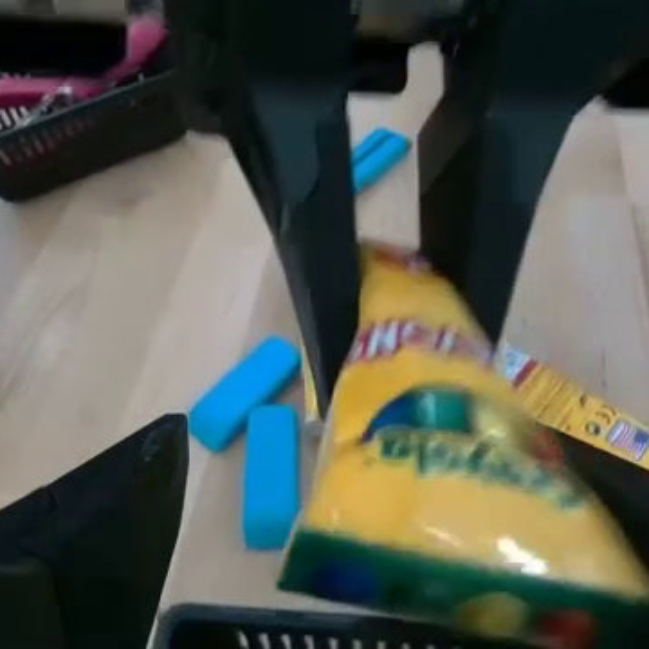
The separation between the fingertips and the yellow crayon pack located at <453, 532> measures 5 cm.
